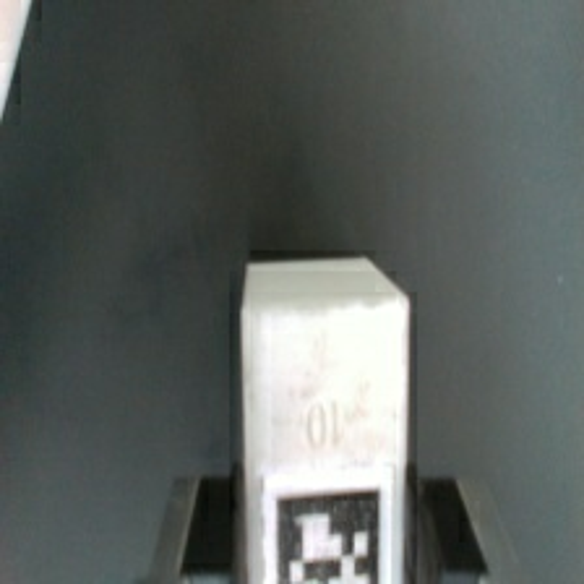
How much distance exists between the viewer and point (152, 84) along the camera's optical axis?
9.4cm

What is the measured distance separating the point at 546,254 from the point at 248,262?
0.250 feet

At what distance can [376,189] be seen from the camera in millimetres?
101

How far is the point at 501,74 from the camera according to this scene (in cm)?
10.1

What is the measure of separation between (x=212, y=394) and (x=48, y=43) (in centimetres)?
5.8

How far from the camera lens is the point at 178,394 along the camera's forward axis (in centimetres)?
10.2

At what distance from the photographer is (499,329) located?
10.8 cm

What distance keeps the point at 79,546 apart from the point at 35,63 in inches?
2.59

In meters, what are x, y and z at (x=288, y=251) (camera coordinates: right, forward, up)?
(-0.002, 0.101, 0.005)

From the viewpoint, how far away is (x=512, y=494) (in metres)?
0.113

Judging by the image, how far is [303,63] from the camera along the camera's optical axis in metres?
0.097

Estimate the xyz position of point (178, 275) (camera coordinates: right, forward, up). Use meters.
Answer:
(-0.028, 0.099, 0.002)

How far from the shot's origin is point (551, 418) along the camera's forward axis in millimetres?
112

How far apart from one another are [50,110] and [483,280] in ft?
0.348

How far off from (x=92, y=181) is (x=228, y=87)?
1.32 inches

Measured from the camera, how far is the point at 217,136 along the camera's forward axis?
9.7 centimetres

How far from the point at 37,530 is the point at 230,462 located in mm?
48

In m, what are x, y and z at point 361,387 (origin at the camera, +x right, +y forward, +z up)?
(0.011, 0.069, -0.009)
